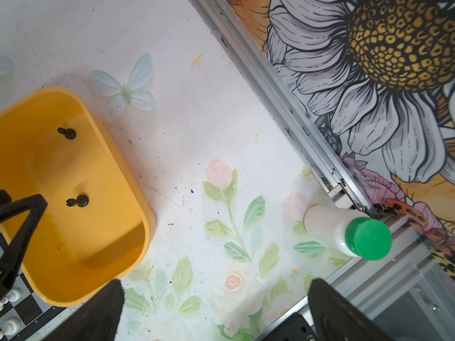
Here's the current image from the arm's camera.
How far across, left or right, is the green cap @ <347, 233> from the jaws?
To line the gripper up with the green cap @ <347, 233>, it needs to move 14.4cm to the right.
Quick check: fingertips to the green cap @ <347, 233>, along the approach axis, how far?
In the gripper's forward direction, the gap from the tips to the green cap @ <347, 233> measures 9.7cm.
